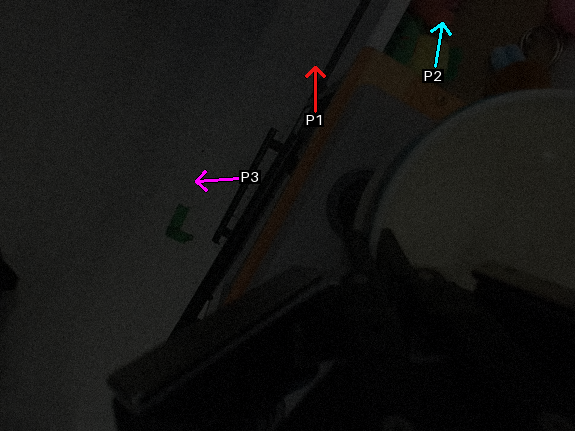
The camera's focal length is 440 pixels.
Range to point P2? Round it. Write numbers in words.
Thirty-three centimetres.

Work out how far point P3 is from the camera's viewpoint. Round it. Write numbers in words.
Eighty-nine centimetres.

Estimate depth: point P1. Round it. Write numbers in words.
Eighty-five centimetres.

